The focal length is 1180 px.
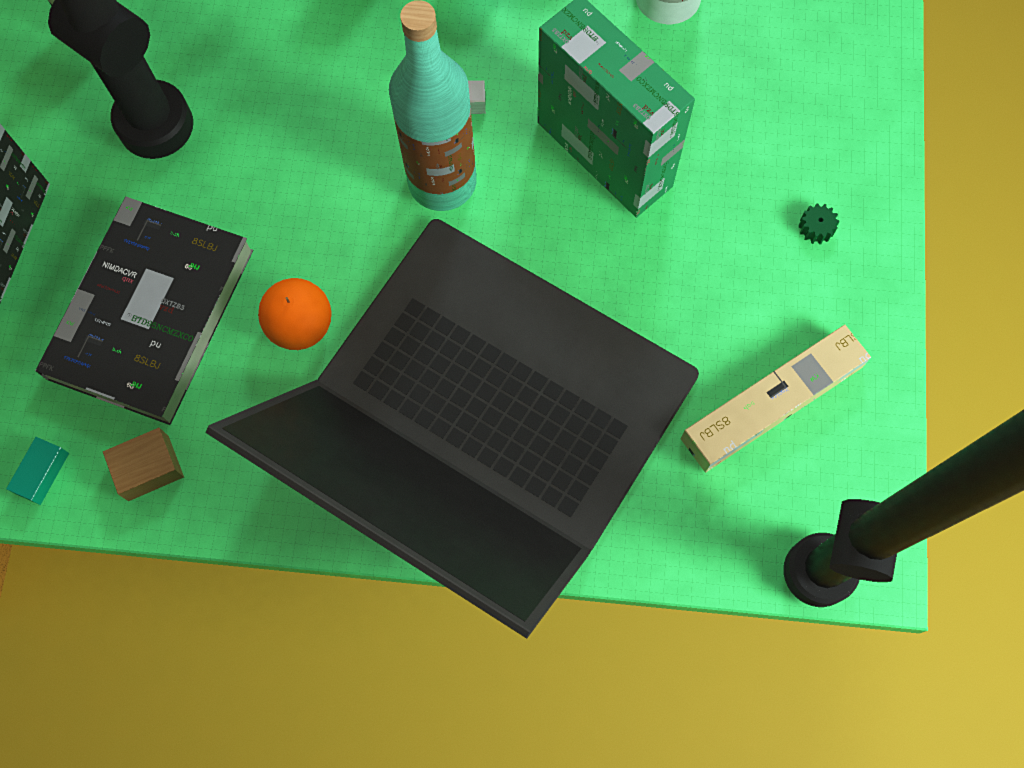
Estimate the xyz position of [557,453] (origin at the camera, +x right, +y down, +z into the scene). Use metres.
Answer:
(0.046, 0.070, 1.189)

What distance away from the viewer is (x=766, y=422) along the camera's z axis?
117.2 cm

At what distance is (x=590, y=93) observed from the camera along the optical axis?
115.5 cm

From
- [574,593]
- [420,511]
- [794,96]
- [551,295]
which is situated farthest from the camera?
[794,96]

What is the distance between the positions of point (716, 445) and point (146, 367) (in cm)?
58.1

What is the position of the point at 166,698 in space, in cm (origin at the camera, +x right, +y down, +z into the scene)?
(-58.0, 52.8, 198.0)

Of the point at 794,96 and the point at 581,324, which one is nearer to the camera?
the point at 581,324

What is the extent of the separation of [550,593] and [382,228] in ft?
1.51

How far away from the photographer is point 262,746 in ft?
6.41

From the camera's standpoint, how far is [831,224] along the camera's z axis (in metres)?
1.25

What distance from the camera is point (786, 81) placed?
1330 mm

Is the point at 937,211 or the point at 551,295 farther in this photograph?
the point at 937,211

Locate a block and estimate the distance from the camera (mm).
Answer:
(37,470), 1179 mm

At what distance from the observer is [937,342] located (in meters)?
2.15

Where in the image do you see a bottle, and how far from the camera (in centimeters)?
[432,115], 110.3 centimeters

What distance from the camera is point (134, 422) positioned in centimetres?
121.8

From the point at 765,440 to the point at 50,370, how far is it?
73.3 cm

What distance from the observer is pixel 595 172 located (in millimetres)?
1283

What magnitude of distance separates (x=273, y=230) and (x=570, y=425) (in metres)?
0.39
